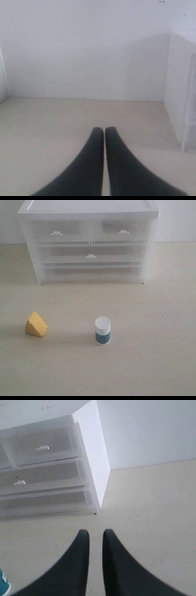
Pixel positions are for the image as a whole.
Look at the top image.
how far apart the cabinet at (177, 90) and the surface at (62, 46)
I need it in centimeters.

Around 37.9 cm, point to point.

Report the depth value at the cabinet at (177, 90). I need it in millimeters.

Roughly 493 mm.

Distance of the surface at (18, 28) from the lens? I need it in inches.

The depth is 25.5 in.

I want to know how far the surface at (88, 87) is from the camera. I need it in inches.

That's 27.3 in.

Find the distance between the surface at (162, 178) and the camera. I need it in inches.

Somewhere near 15.0 in.

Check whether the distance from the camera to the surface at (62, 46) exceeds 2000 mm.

no

